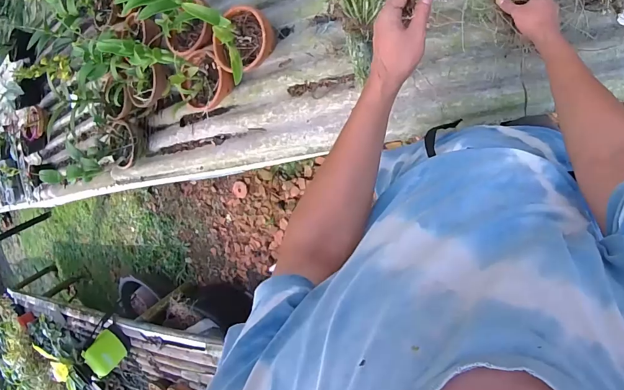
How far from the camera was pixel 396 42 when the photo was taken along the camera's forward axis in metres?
0.438

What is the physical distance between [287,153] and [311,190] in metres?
0.523

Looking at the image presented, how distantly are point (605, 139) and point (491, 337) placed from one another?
0.268 meters

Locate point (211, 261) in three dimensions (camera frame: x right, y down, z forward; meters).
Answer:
(-0.548, 0.368, 2.006)

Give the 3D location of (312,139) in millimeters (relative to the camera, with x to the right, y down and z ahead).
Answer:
(1, -131, 907)

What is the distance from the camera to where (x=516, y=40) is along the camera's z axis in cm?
59.1

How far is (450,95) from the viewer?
28.87 inches

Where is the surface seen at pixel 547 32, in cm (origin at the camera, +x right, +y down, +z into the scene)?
(33.2, -22.8, 43.3)

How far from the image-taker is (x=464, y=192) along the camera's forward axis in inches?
13.91

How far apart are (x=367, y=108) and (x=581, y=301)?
1.097ft

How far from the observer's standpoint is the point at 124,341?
64.34 inches

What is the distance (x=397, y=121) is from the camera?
2.645ft

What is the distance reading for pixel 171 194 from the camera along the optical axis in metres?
1.967

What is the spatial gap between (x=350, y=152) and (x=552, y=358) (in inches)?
12.63

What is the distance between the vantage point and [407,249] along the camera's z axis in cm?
29.2

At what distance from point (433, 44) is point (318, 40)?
0.849ft

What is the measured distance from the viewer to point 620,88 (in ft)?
1.852
